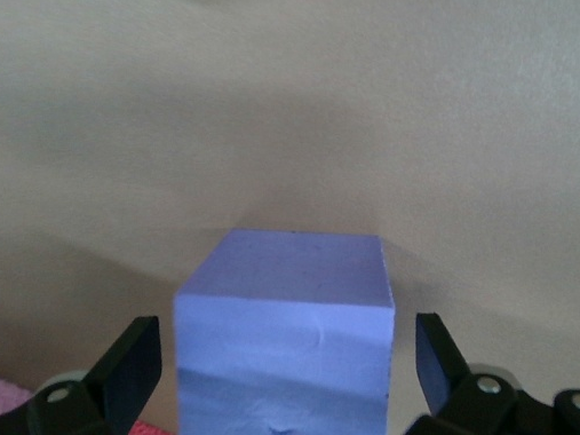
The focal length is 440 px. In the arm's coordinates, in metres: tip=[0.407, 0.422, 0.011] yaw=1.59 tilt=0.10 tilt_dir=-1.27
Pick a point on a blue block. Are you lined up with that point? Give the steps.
Blue block: pixel (285, 314)
Going straight down, the gripper lands at: (288, 323)
Offset right in the picture ≈ 0.006 m
Offset up in the picture ≈ 0.026 m
Picture right, in the arm's axes = (cos(yaw), sin(yaw)) = (cos(1.59), sin(1.59)) = (-0.019, 1.000)
Picture up, in the arm's axes = (-sin(yaw), cos(yaw)) = (-1.000, -0.019)
Move = offset right × picture right + offset up × picture up = 0.006 × (-0.019, 1.000) + 0.026 × (-1.000, -0.019) = (-0.026, 0.006) m
New position = tip + move = (0.407, 0.422) + (-0.026, 0.006) = (0.381, 0.428) m
Distance to move = √((-0.026)² + 0.006²) = 0.027 m
Lined up (within 0.02 m)? 0.027 ≥ 0.02, so no
